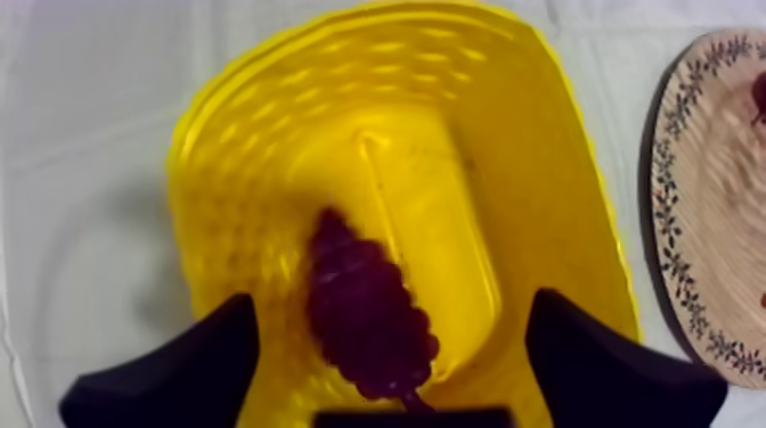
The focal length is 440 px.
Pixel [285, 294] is 1.1 inches above the work surface.
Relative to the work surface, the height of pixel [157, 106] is 0.0 inches.
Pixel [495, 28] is 4.0 inches above the work surface.
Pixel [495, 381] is 0.7 inches above the work surface.
